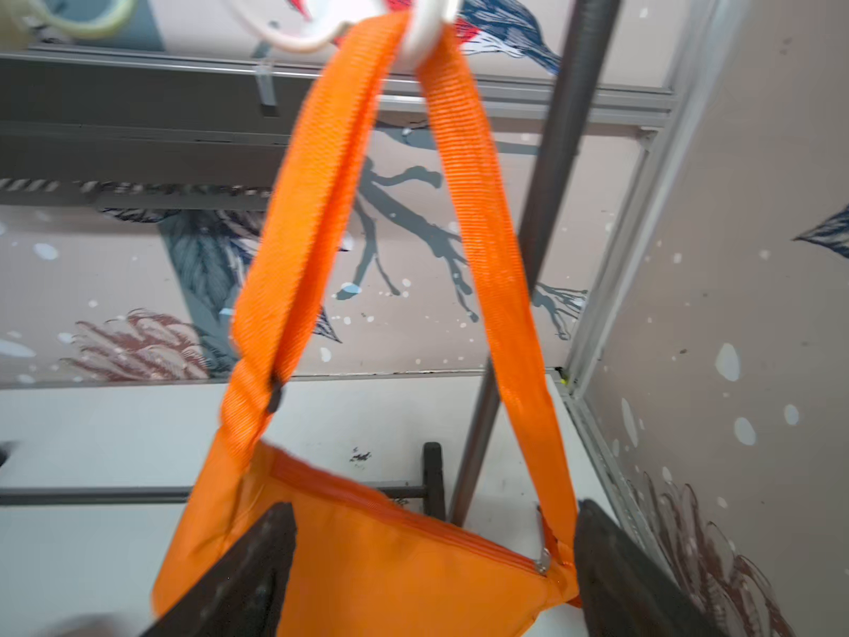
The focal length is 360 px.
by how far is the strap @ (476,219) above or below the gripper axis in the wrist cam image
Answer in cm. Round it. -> 6 cm up
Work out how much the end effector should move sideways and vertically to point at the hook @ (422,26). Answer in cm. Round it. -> 0 cm to the left / 11 cm up
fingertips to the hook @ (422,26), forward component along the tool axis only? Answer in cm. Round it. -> 7 cm
